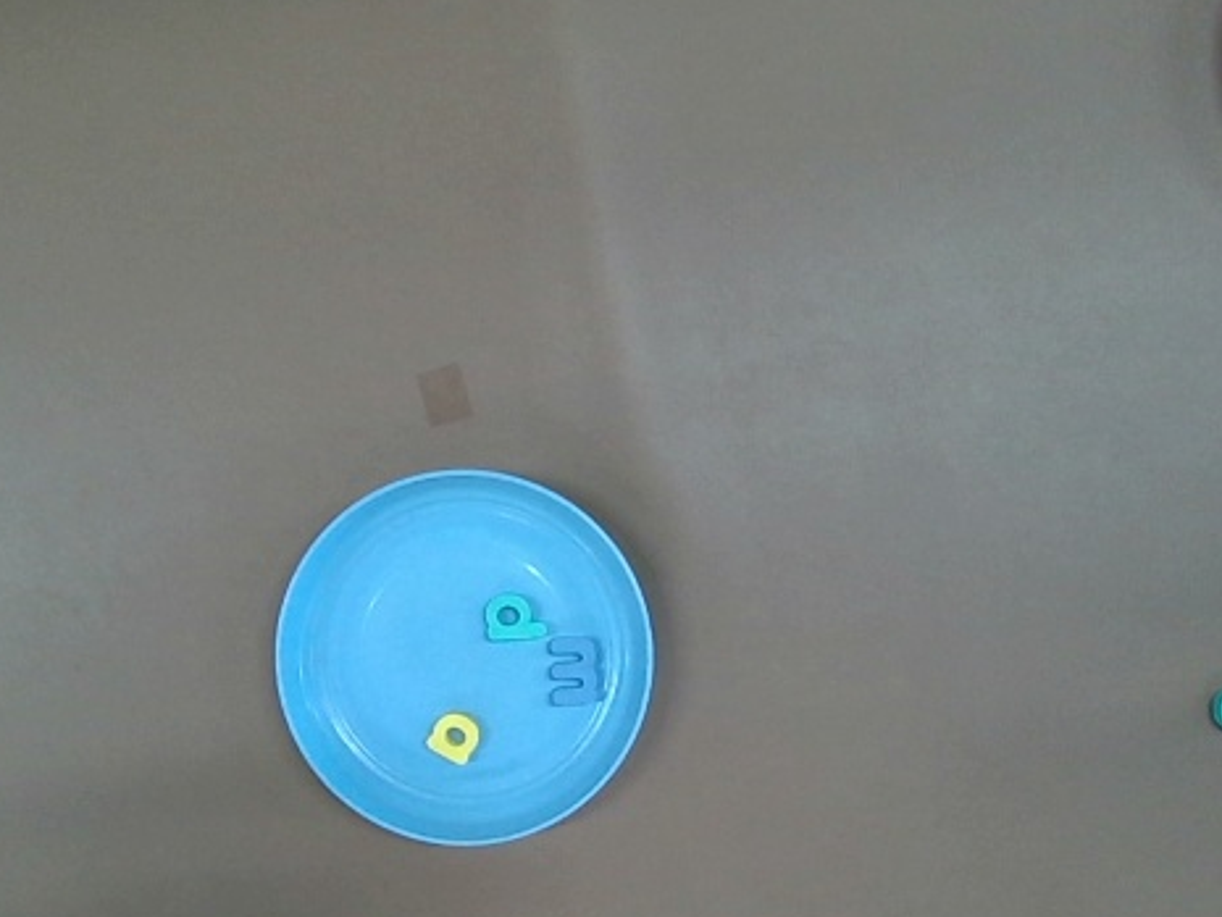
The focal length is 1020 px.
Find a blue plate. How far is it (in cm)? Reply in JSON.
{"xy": [466, 647], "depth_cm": 55.1}
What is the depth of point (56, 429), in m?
0.557
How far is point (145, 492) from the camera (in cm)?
55.7
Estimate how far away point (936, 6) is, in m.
0.532
